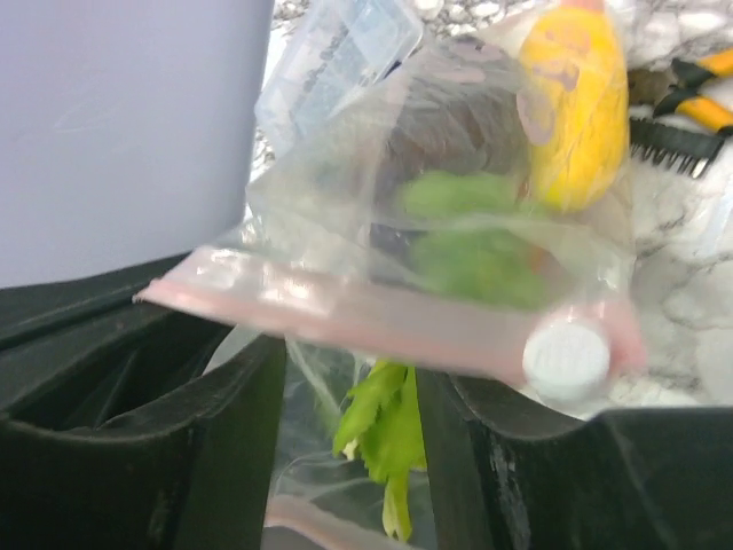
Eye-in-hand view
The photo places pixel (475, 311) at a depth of 10.3 centimeters.
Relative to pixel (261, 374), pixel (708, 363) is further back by 15.4 centimeters.
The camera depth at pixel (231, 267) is 10.4 centimeters.
